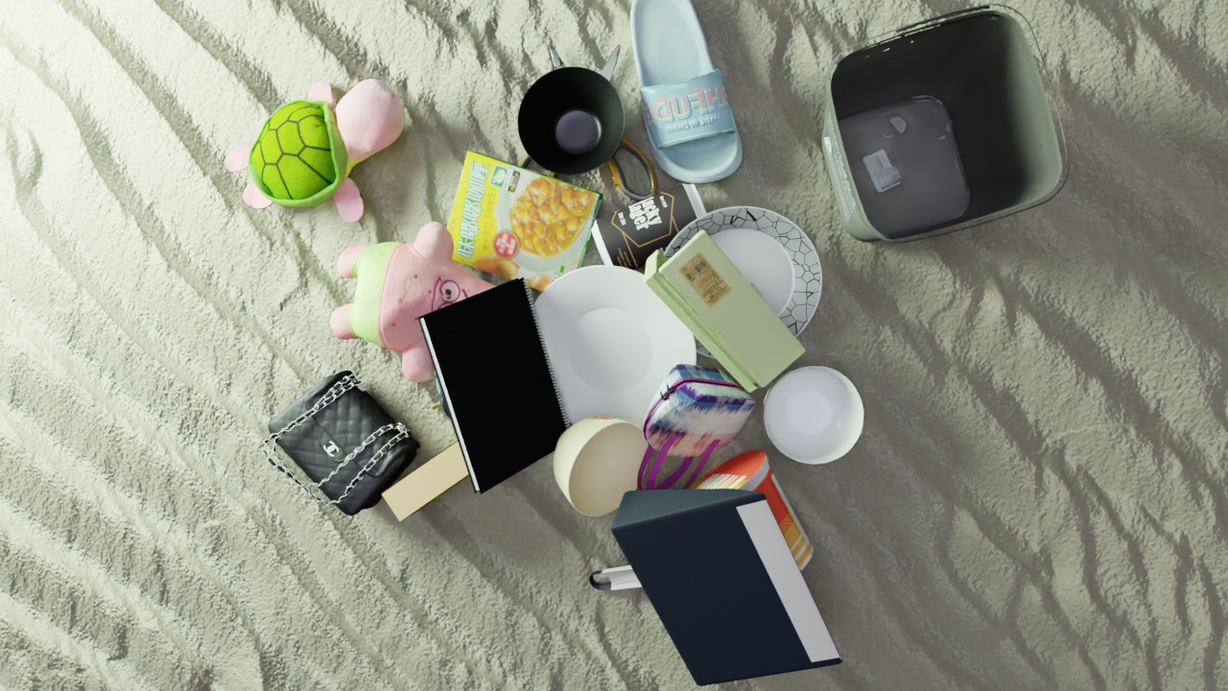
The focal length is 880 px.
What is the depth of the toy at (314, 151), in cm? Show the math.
Endpoints: (225, 166), (403, 109)
True size ≈ 22.5 cm
Apparent size = √((403 − 225)² + (166 − 109)²) = 187 px
Distance from the camera = focal length × true size / apparent size = 880 × 22.5 / 187 = 105.9 cm
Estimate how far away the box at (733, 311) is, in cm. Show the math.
Endpoints: (658, 249), (773, 381)
True size ≈ 19.6 cm
Apparent size = √((773 − 658)² + (381 − 249)²) = 175 px
Distance from the camera = focal length × true size / apparent size = 880 × 19.6 / 175 = 98.6 cm
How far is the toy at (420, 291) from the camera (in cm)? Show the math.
Endpoints: (443, 224), (364, 340)
True size ≈ 16.7 cm
Apparent size = √((443 − 364)² + (340 − 224)²) = 140 px
Distance from the camera = focal length × true size / apparent size = 880 × 16.7 / 140 = 105.0 cm
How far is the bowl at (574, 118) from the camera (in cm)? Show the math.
Endpoints: (517, 120), (624, 120)
True size ≈ 12.5 cm
Apparent size = 624 − 517 = 107 px
Distance from the camera = focal length × true size / apparent size = 880 × 12.5 / 107 = 102.8 cm
